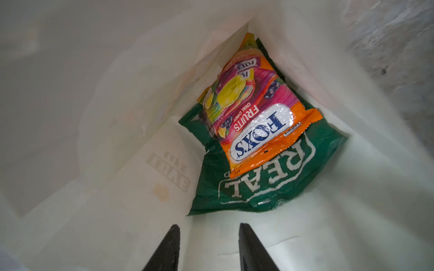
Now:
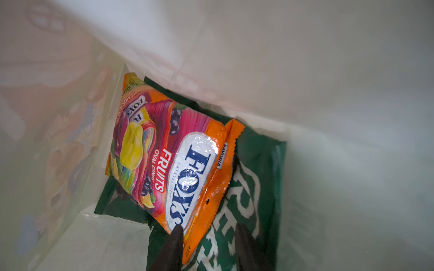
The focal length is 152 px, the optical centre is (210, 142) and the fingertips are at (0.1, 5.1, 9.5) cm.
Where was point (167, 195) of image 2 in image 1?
[239, 135]
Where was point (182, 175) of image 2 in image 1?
[258, 127]
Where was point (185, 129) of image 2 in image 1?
[277, 99]
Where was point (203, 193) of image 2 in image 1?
[264, 145]
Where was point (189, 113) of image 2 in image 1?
[285, 89]
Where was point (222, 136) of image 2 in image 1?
[301, 116]
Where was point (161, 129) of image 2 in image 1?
[259, 91]
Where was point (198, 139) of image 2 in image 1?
[283, 110]
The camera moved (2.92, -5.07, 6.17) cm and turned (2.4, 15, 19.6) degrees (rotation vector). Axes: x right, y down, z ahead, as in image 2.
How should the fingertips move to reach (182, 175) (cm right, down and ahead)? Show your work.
In image 1: (258, 127)
Lens distortion: small, but non-square pixels can throw off triangulation
Depth by eye ≈ 14.0 cm
Right of the camera ≈ -2.6 cm
Down from the camera ≈ 2.8 cm
From the fingertips = (right, down, depth) − fingertips = (-2.6, 2.8, 14.0) − (0.1, 5.1, 9.5) = (-2.7, -2.3, 4.5) cm
Is that point where the fingertips would close? no
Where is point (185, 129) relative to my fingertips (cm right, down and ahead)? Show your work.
In image 1: (277, 99)
Lens distortion: small, but non-square pixels can throw off triangulation
Depth by eye ≈ 13.7 cm
Right of the camera = (x − centre x) × depth ÷ focal length = (185 − 210) × 13.7 ÷ 152 = -2.3 cm
Down from the camera = (y − centre y) × depth ÷ focal length = (129 − 142) × 13.7 ÷ 152 = -1.2 cm
From the fingertips = (right, down, depth) − fingertips = (-2.3, -1.2, 13.7) − (0.1, 5.1, 9.5) = (-2.4, -6.3, 4.2) cm
Is that point where the fingertips would close? no
